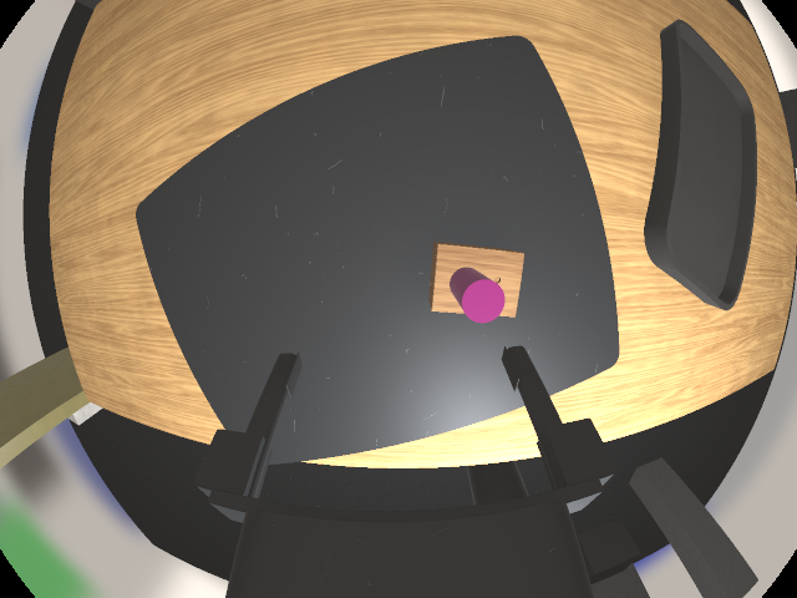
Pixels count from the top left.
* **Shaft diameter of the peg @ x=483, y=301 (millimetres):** 27
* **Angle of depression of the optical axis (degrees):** 76
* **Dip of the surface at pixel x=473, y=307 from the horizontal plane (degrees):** 0
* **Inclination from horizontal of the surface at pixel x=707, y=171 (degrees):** 0
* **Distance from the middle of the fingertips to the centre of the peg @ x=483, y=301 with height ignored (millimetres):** 52
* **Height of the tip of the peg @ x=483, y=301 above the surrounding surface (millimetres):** 57
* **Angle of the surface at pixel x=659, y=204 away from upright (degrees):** 0
